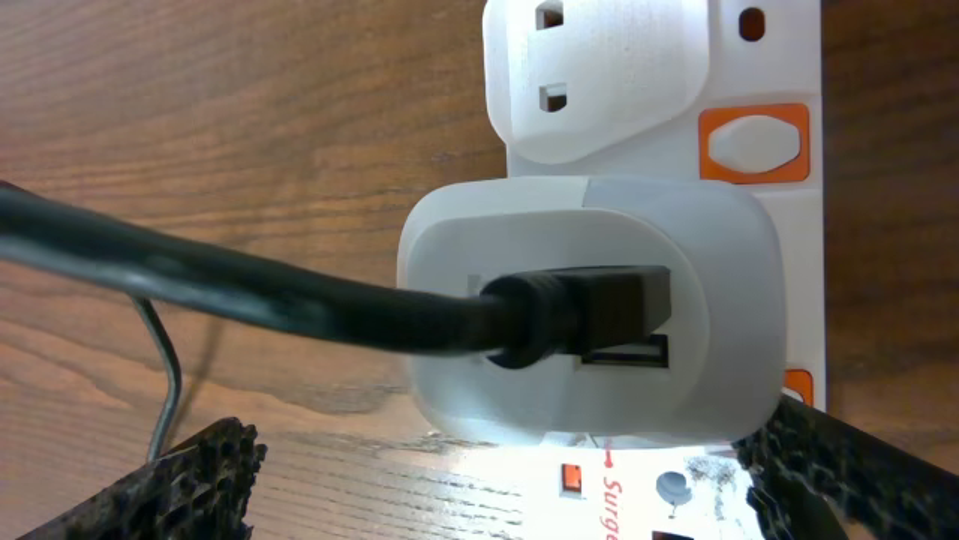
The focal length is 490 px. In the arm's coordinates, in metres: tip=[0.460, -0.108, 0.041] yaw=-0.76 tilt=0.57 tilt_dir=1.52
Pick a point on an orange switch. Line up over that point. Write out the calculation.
Orange switch: at (752, 144)
Going straight down, the gripper lands at: (474, 446)
Offset right in the image ≈ 0.050 m
Offset up in the image ≈ 0.060 m
Image right, in the arm's axes = (cos(yaw), sin(yaw)) = (cos(-0.76), sin(-0.76)) = (0.725, -0.689)
Image up, in the arm's axes = (-sin(yaw), cos(yaw)) = (0.689, 0.725)
Move = offset right * image right + offset up * image up = 0.050 * (0.725, -0.689) + 0.060 * (0.689, 0.725) = (0.078, 0.009) m
Goal = tip + move = (0.460, -0.108) + (0.078, 0.009) = (0.538, -0.099) m
Length of the move = sqrt(0.078^2 + 0.009^2) = 0.079 m
Already lined up (within 0.02 m)? 0.079 >= 0.02, so no
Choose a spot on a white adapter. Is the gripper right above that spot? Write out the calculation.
White adapter: at (722, 323)
Going straight down, the gripper lands at: (474, 446)
Offset right in the image ≈ 0.042 m
Offset up in the image ≈ 0.027 m
Image right, in the arm's axes = (cos(yaw), sin(yaw)) = (cos(-0.76), sin(-0.76)) = (0.725, -0.689)
Image up, in the arm's axes = (-sin(yaw), cos(yaw)) = (0.689, 0.725)
Move = offset right * image right + offset up * image up = 0.042 * (0.725, -0.689) + 0.027 * (0.689, 0.725) = (0.049, -0.009) m
Goal = tip + move = (0.460, -0.108) + (0.049, -0.009) = (0.509, -0.117) m
Length of the move = sqrt(0.049^2 + (-0.009)^2) = 0.050 m
Lined up (within 0.02 m)? 0.050 >= 0.02, so no
